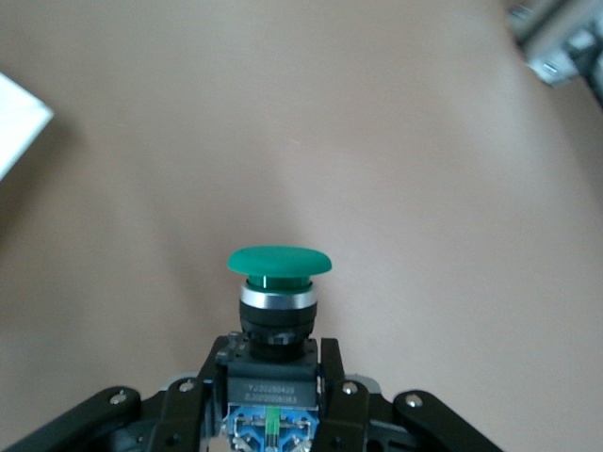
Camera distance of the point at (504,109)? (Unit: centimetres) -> 33.4 centimetres
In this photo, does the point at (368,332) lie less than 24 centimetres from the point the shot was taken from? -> Nope
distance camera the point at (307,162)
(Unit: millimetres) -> 333 millimetres
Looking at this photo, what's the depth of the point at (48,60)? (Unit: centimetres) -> 34.5 centimetres
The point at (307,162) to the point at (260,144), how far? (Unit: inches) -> 1.8 inches
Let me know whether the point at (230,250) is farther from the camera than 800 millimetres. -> Nope
